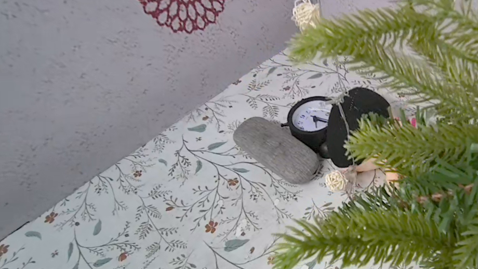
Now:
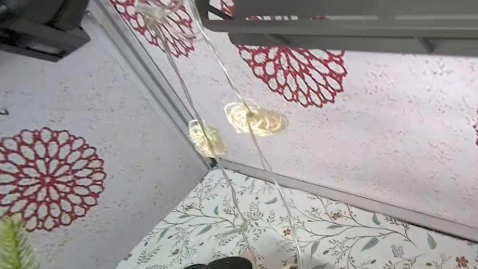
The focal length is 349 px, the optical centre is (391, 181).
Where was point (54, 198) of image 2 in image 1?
[184, 0]
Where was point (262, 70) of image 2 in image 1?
out of view
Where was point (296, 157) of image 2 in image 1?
hidden
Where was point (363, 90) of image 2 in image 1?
out of view
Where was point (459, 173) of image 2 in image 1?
out of view
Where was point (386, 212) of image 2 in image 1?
out of view
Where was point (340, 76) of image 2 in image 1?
out of view
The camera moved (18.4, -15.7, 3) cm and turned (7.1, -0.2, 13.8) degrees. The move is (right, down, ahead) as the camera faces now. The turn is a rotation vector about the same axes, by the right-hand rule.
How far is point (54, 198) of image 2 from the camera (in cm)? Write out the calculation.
Same point in image 1: (184, 0)
Lens distortion: small, but non-square pixels can throw off triangulation
Depth: about 62.6 cm
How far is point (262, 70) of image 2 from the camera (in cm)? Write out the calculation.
Same point in image 1: out of view, so can't triangulate
Depth: about 56.4 cm
